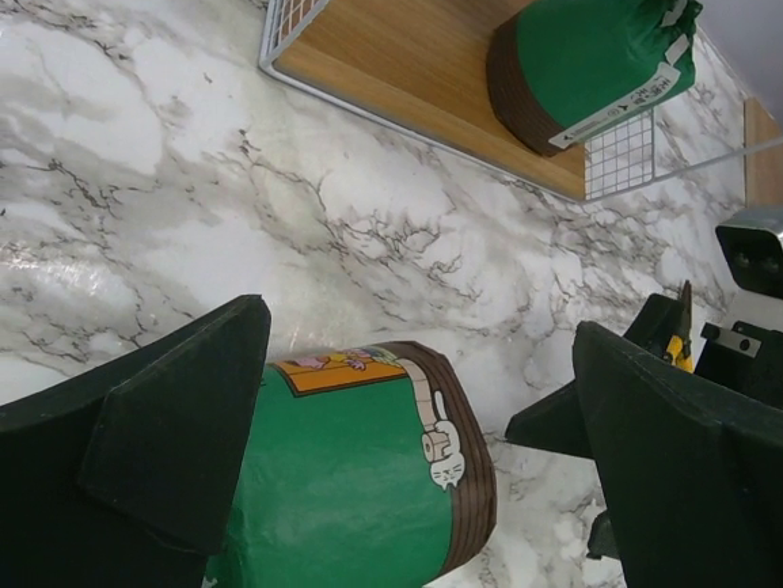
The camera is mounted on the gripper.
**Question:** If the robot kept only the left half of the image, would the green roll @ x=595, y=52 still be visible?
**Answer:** No

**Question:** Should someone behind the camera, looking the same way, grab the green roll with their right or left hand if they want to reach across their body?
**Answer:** Left

